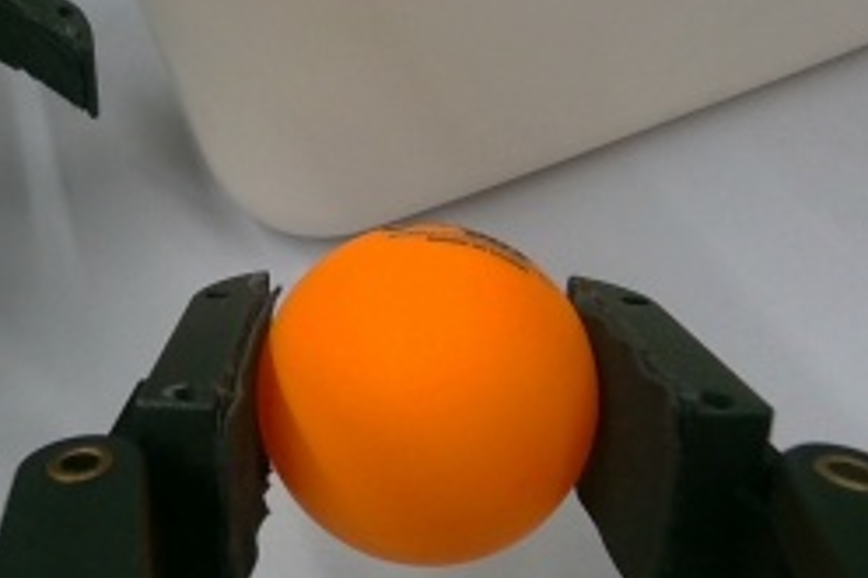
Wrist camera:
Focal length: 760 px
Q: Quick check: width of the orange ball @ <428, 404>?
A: 3.2 centimeters
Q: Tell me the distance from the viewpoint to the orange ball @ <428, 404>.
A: 6.5 centimeters
